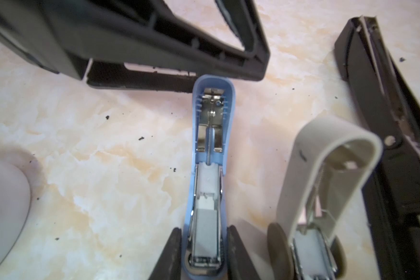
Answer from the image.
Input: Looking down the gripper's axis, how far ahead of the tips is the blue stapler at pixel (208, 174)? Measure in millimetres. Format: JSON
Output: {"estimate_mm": 23}
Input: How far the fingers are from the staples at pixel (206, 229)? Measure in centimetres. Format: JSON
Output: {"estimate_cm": 0.8}
